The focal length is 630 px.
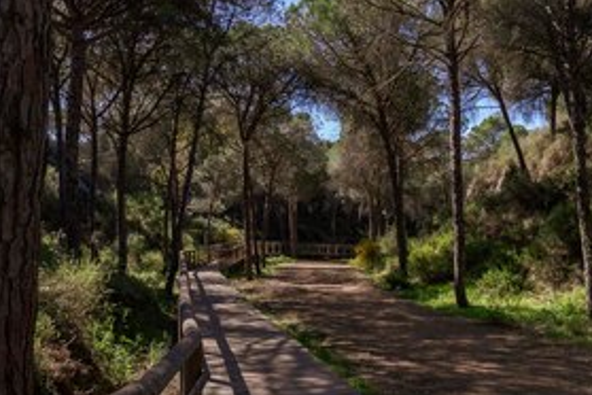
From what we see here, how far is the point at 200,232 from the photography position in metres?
37.2

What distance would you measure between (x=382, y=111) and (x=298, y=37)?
11.9 feet

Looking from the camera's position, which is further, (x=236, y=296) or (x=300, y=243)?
(x=300, y=243)

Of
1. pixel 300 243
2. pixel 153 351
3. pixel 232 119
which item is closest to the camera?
pixel 153 351

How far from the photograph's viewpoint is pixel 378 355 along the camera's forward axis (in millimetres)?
8441

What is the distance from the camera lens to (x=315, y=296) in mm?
15830

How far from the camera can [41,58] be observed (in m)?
2.58

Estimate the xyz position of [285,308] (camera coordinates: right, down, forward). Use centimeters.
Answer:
(-21, 237, 1347)

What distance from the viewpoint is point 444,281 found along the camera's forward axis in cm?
1664

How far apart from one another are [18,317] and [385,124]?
53.8 feet

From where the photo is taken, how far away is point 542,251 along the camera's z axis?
1417 cm

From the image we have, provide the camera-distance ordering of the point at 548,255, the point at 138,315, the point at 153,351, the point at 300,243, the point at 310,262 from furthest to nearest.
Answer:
the point at 300,243 > the point at 310,262 > the point at 548,255 > the point at 138,315 > the point at 153,351

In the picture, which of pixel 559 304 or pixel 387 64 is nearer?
pixel 559 304

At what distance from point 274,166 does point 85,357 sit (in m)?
22.6

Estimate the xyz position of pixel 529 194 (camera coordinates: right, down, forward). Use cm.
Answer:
(612, -8, 1638)

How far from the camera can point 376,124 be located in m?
18.9

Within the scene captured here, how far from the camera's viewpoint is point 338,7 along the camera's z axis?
17642 millimetres

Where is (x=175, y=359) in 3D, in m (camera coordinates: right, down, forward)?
(-0.70, 0.95, 3.74)

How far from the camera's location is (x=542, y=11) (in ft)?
42.6

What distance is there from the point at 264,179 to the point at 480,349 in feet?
84.4

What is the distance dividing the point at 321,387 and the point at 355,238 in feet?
119

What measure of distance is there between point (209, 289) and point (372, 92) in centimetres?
776

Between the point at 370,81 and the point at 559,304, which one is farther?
the point at 370,81
